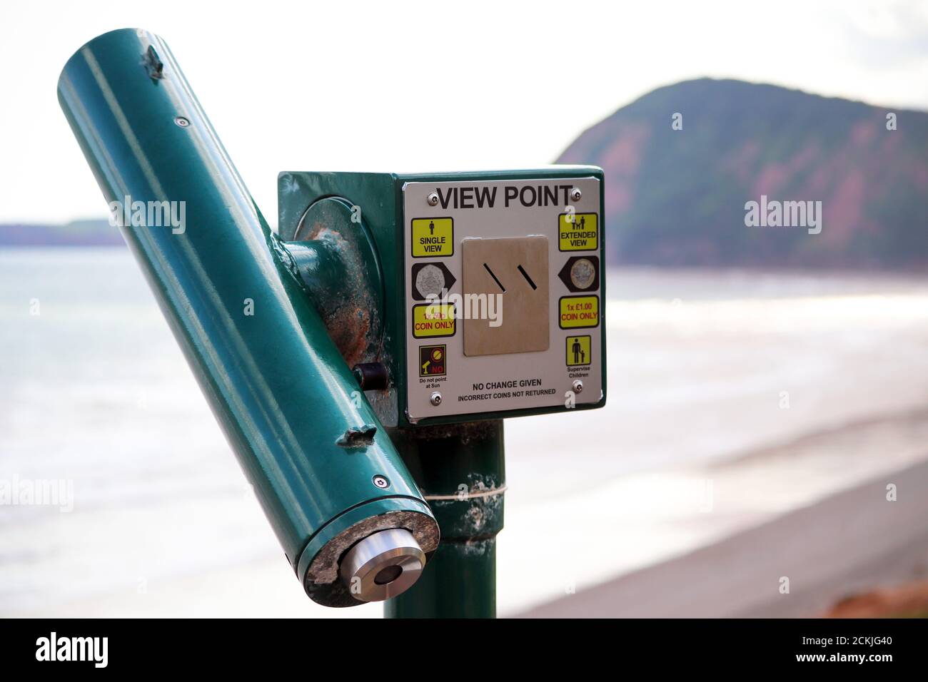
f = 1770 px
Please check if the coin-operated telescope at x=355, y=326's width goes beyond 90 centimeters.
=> no
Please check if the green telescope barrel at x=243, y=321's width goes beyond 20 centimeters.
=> no
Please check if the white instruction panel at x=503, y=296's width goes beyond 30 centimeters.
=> no
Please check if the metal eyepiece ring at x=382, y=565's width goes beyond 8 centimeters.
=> no
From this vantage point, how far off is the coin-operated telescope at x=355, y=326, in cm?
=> 132.5 centimeters
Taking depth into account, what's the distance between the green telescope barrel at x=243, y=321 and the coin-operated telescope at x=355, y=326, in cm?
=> 17.7 centimeters
